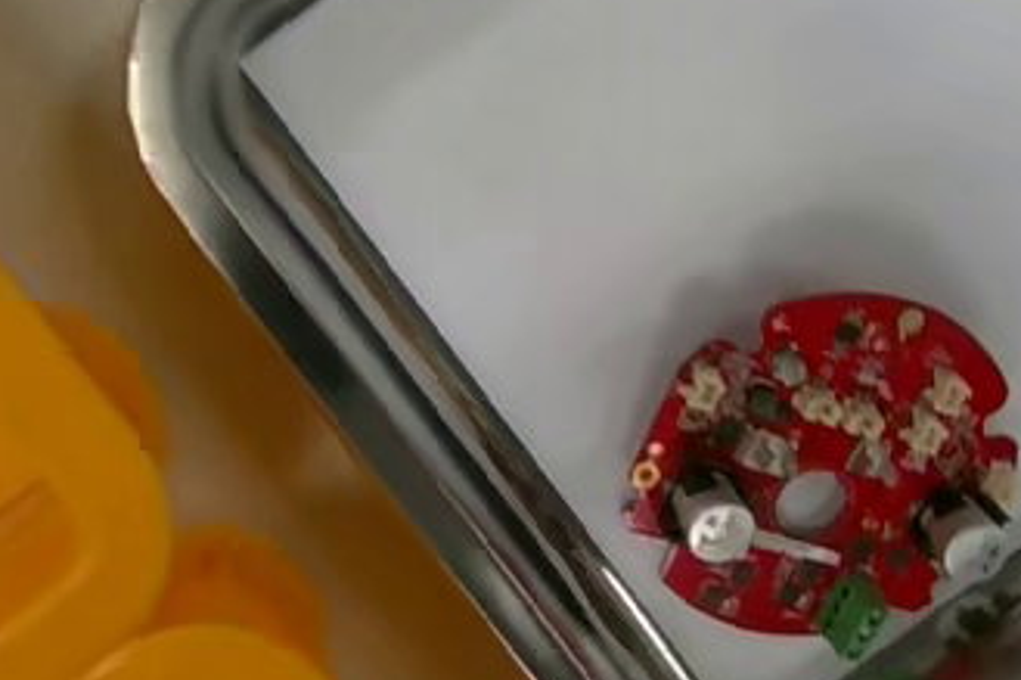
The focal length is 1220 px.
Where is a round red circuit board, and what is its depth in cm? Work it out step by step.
Location: (898, 408)
Edge pixels: (634, 464), (1013, 464)
Apparent size = 1013 - 634 = 379 px
Physical size ≈ 9.2 cm
Depth = focal length · physical size / apparent size = 1220 · 9.2 / 379 = 29.6 cm
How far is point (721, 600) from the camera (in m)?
0.30
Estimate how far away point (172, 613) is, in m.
0.21
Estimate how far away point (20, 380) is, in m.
0.20
